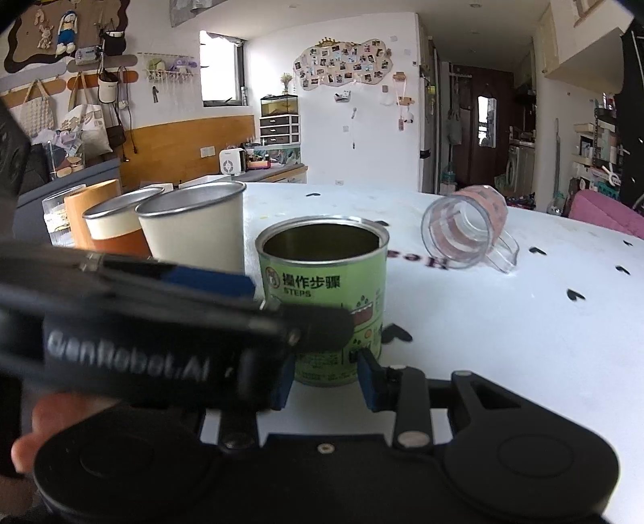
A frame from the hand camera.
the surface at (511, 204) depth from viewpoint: 2.069m
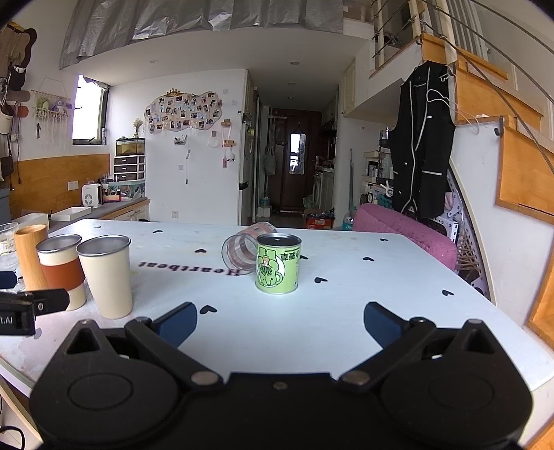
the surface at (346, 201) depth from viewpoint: 2.521m
